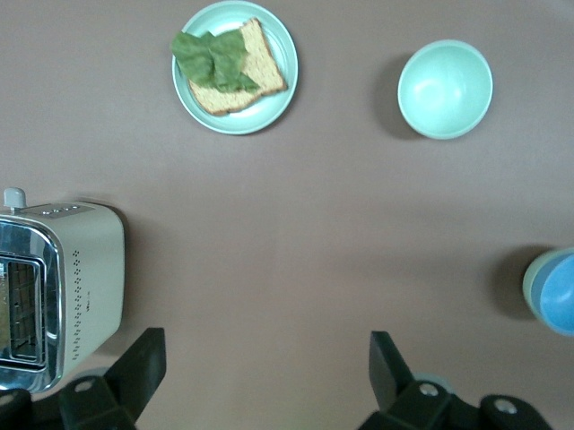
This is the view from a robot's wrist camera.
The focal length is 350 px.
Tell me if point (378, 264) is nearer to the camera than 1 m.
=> Yes
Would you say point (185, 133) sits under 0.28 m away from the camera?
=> No
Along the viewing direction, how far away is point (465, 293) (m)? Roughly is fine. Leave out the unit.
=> 0.60
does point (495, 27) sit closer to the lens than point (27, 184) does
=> Yes
